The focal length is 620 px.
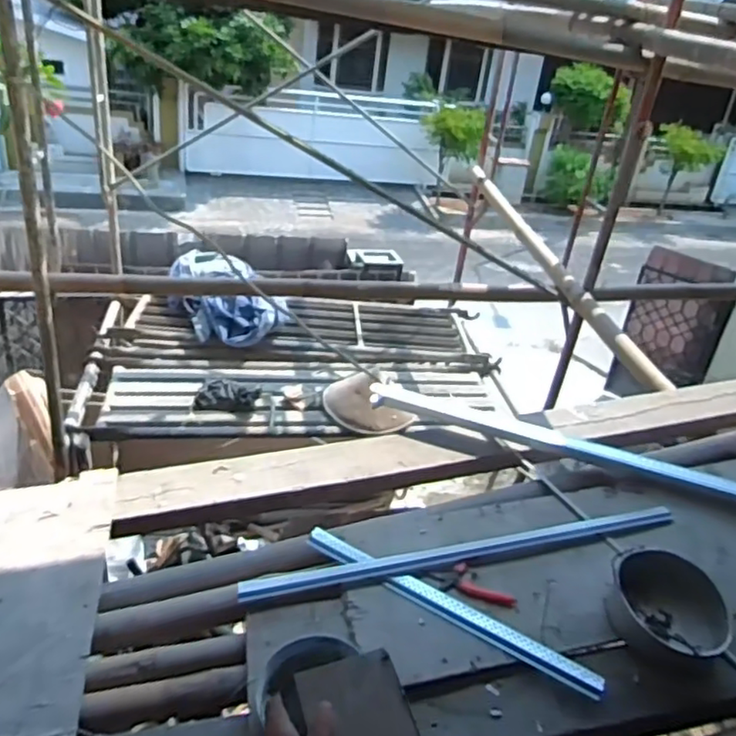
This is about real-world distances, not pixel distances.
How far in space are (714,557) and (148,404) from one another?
2064mm

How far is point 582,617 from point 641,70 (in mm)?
1746

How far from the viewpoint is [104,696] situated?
38.62 inches

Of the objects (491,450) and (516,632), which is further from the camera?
(491,450)

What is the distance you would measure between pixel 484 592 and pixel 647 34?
1665mm

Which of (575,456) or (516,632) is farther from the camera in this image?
(575,456)

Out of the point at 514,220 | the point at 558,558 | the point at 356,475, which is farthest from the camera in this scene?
the point at 514,220

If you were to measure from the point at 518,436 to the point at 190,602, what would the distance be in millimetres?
776

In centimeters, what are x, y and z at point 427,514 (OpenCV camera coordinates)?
(12.0, 29.2, 126.9)

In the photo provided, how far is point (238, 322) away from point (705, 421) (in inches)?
78.36

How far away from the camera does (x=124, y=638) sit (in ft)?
3.484

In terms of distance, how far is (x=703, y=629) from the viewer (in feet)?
3.640

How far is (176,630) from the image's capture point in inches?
42.66

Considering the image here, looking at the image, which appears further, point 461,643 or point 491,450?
point 491,450

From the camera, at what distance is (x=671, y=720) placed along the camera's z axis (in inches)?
39.89

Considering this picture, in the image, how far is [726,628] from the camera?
1.085 m

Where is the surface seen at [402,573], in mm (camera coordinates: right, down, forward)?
(62, 365, 1142)

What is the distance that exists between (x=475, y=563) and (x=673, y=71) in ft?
5.870

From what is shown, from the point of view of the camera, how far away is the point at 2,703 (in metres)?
0.961

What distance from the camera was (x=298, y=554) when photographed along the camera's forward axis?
1203 millimetres

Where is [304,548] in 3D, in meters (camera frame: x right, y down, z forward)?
(-0.120, 0.338, 1.204)

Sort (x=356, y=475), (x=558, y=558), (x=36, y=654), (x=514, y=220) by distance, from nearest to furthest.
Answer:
(x=36, y=654)
(x=558, y=558)
(x=356, y=475)
(x=514, y=220)

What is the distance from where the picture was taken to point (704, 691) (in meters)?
1.044
